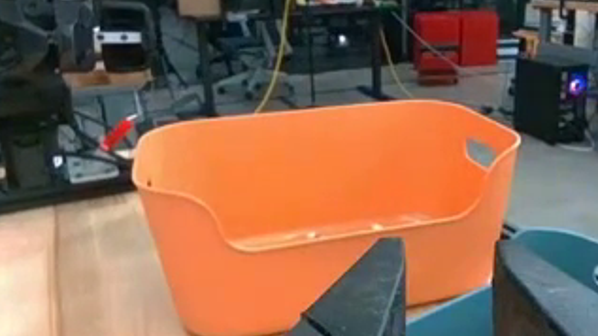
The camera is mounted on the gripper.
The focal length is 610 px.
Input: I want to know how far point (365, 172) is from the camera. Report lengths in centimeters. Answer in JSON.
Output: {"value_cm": 58.3}
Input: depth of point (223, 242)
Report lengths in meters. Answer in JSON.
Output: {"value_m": 0.398}
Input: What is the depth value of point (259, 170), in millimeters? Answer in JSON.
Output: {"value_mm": 567}
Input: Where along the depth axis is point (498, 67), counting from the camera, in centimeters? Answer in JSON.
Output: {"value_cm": 450.7}
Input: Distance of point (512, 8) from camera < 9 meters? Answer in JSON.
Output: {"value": true}
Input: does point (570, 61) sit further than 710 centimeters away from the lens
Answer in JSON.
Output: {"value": false}
